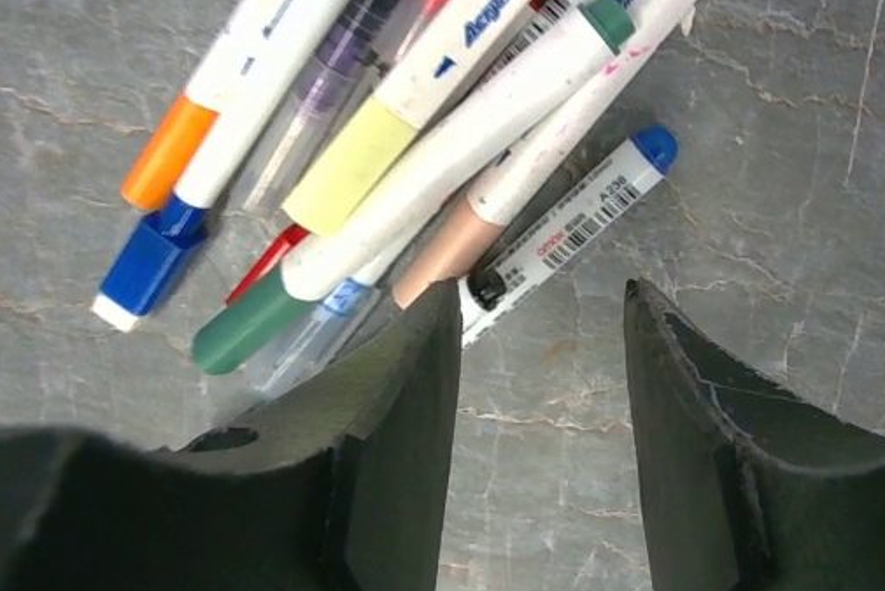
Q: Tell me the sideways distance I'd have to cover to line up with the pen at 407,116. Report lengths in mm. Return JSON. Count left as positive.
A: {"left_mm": 28}
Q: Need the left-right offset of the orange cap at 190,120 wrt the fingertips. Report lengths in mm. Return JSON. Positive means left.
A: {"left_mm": 79}
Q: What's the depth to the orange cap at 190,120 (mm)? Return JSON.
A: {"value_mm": 169}
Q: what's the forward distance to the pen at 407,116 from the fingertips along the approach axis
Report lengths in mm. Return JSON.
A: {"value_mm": 32}
